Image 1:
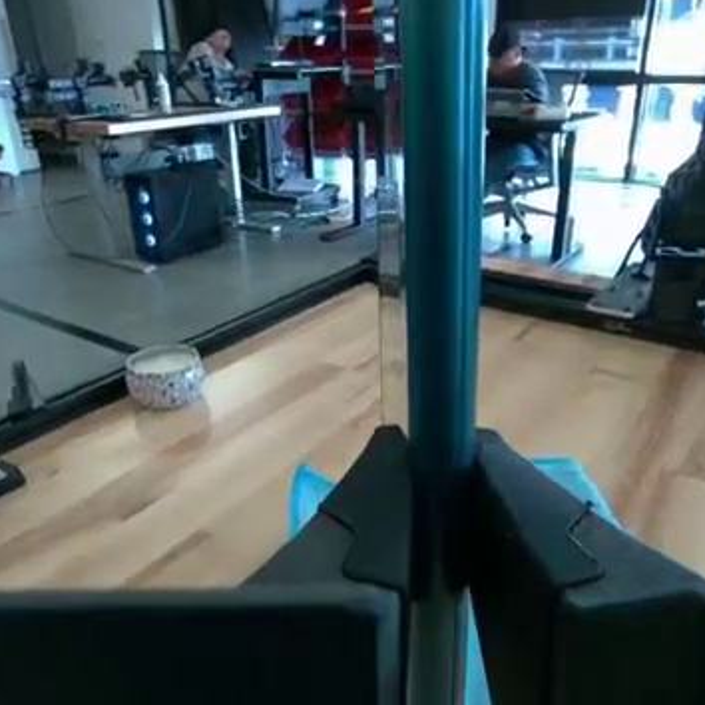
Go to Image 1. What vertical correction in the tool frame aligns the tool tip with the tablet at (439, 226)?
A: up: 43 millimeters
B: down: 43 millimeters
A
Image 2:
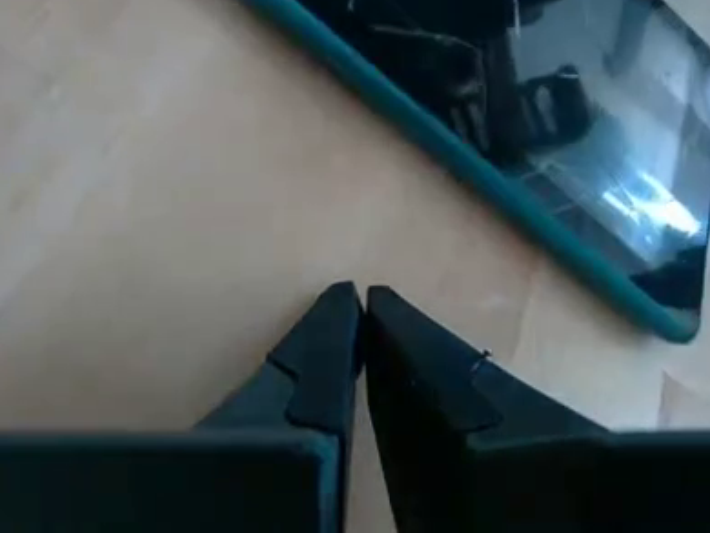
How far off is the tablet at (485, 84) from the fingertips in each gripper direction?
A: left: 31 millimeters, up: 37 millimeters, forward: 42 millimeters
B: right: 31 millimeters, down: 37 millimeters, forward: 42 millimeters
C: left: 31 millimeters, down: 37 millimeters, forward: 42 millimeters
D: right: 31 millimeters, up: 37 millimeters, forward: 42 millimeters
D
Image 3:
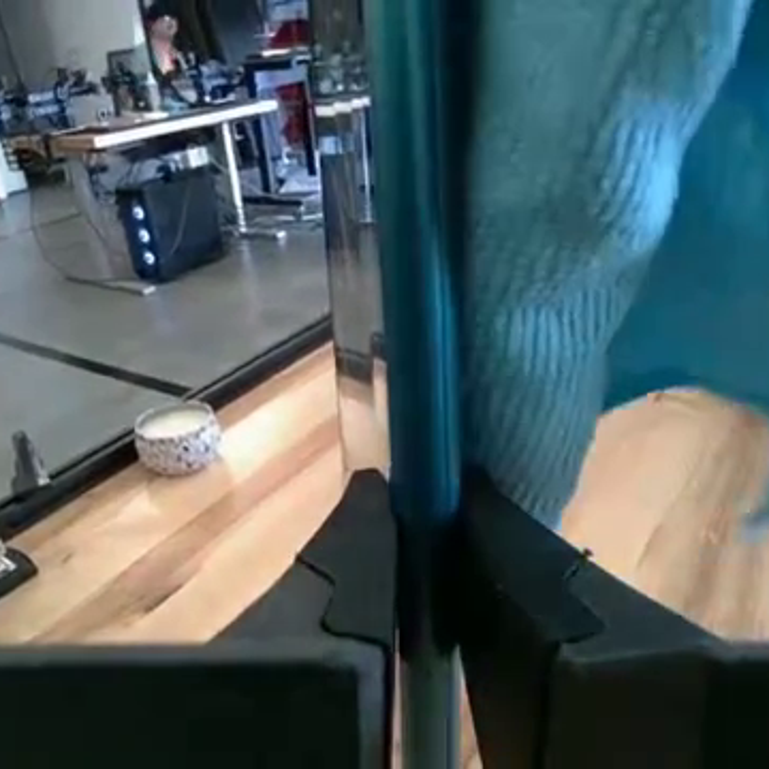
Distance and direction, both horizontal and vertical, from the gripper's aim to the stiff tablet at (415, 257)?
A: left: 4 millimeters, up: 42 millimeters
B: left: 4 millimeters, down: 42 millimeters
A
